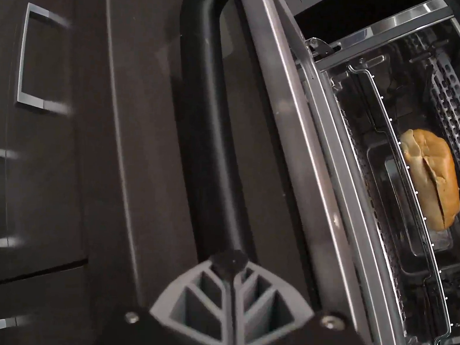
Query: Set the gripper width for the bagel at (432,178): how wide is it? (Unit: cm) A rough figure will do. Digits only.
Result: 4
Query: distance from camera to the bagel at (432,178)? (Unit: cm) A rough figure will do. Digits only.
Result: 26
